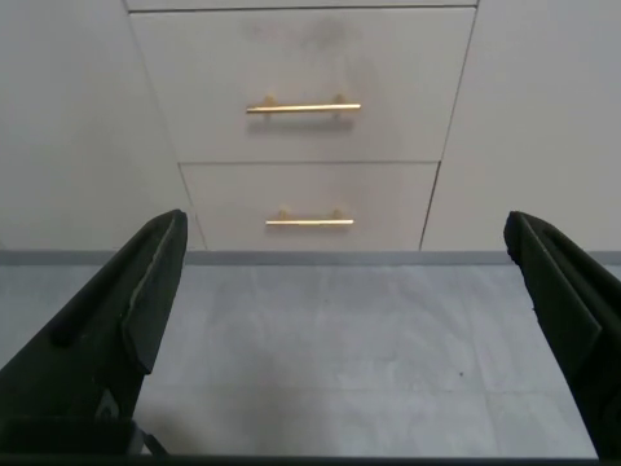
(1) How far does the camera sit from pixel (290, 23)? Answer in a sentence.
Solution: From the lens, pixel (290, 23) is about 49.8 cm away.
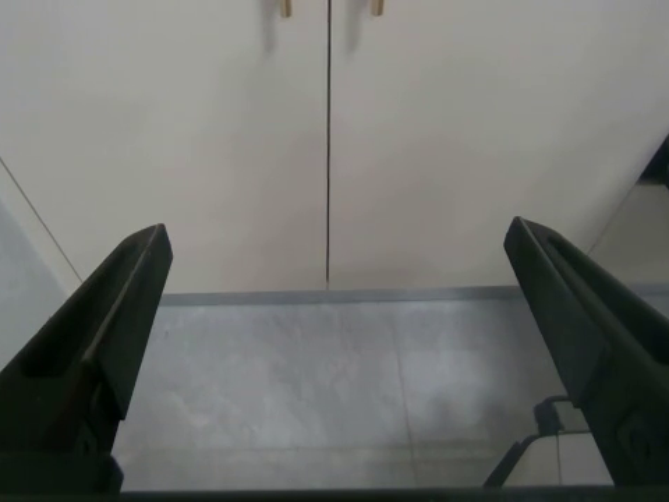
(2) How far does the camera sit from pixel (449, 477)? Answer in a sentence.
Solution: From the lens, pixel (449, 477) is about 65.7 cm away.
